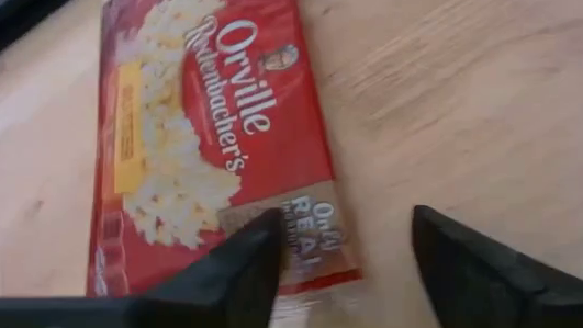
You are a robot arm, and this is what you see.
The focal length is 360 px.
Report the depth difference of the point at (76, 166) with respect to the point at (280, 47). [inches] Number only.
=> 1.8
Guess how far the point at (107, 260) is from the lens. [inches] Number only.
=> 4.7
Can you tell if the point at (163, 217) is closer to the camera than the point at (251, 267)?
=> no
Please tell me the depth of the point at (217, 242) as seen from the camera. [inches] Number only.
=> 4.0
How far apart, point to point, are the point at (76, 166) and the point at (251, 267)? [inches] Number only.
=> 4.9
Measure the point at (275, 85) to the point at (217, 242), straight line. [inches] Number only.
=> 2.0
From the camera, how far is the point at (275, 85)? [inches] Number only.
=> 4.4
